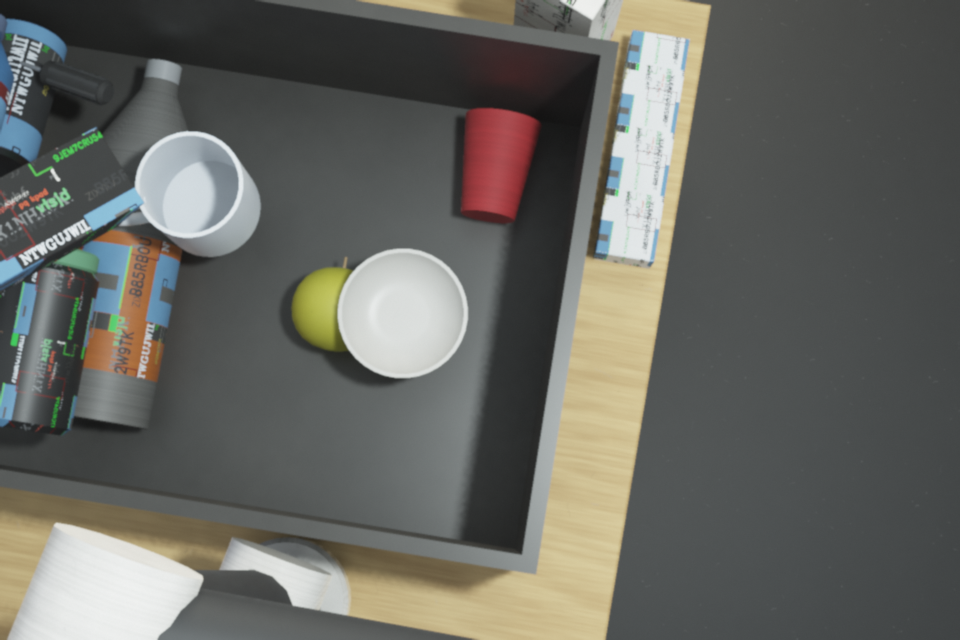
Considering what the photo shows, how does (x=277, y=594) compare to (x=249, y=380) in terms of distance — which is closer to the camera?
(x=277, y=594)

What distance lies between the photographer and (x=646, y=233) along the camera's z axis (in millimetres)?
1330

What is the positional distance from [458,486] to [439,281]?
0.184 meters

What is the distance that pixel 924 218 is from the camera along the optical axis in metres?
2.305

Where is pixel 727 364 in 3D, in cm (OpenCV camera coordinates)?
(36.4, 6.5, 227.6)

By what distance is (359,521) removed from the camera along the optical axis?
1.331 m

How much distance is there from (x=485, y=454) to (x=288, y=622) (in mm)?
568

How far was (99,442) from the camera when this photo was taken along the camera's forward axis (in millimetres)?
1339

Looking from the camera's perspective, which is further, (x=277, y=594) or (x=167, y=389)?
(x=167, y=389)

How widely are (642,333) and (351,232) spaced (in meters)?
0.271

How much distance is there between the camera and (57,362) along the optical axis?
47.25 inches

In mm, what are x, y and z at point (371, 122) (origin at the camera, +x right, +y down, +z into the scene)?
(-96, -176, 1376)

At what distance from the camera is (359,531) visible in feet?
3.659

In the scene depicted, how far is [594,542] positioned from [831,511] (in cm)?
100.9

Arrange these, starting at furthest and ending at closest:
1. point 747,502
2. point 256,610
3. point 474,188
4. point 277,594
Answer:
point 747,502
point 474,188
point 277,594
point 256,610

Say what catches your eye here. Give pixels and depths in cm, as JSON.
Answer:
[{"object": "box", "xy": [641, 149], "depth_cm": 133.9}, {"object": "jar", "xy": [46, 343], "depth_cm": 119.4}]

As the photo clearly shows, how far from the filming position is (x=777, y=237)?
2300 millimetres

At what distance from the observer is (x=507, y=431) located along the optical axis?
1342 mm
